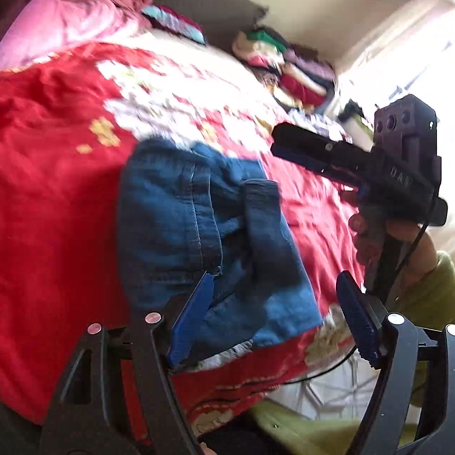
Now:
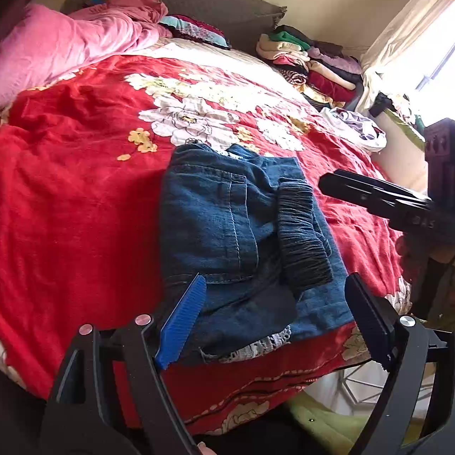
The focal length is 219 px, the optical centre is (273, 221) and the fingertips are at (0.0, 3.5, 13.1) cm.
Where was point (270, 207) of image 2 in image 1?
[235, 201]
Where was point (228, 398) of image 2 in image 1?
[191, 407]
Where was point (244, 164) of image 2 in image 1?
[207, 159]
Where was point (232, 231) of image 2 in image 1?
[193, 225]
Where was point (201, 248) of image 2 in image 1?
[161, 244]
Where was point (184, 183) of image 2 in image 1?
[145, 175]
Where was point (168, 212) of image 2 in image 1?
[127, 206]
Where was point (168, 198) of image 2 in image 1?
[127, 192]
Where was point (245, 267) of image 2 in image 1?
[208, 264]
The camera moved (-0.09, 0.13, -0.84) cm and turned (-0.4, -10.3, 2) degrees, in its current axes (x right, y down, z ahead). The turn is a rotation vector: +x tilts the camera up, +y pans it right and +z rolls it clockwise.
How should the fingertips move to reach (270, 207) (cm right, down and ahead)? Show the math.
Same point in image 1: (235, 201)
Lens distortion: small
Without the rotation = (235, 201) rotated by (0.4, 10.3, -2) degrees = (274, 200)
Shift in y = 200 − 207 = -7 px, too small to triangulate
Depth by eye ≈ 18.4 cm
Right of the camera = (x − centre x) × depth / focal length = (270 − 273) × 18.4 / 219 = -0.3 cm
Down from the camera = (y − centre y) × depth / focal length = (207 − 221) × 18.4 / 219 = -1.2 cm
From the fingertips = (right, down, depth) − fingertips = (-0.3, -1.2, 18.4) − (0.0, 3.5, 13.1) = (-0.3, -4.7, 5.3) cm
Would the fingertips close on that exact spot? no
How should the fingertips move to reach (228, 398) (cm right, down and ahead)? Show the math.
Same point in image 1: (191, 407)
Lens distortion: too large to triangulate
Depth by eye ≈ 13.6 cm
Right of the camera ≈ -3.8 cm
Down from the camera ≈ 14.9 cm
From the fingertips = (right, down, depth) − fingertips = (-3.8, 14.9, 13.6) − (0.0, 3.5, 13.1) = (-3.8, 11.4, 0.5) cm
Would the fingertips close on that exact spot? no
